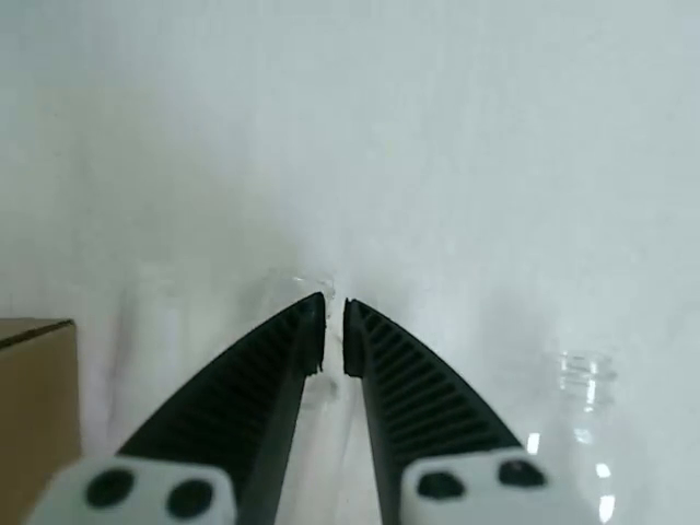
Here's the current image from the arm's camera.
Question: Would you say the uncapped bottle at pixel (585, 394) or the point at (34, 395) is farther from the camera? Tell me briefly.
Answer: Looks like the uncapped bottle at pixel (585, 394).

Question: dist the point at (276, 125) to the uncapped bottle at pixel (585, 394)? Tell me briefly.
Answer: roughly 13.5 cm

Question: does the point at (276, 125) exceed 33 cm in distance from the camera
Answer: No

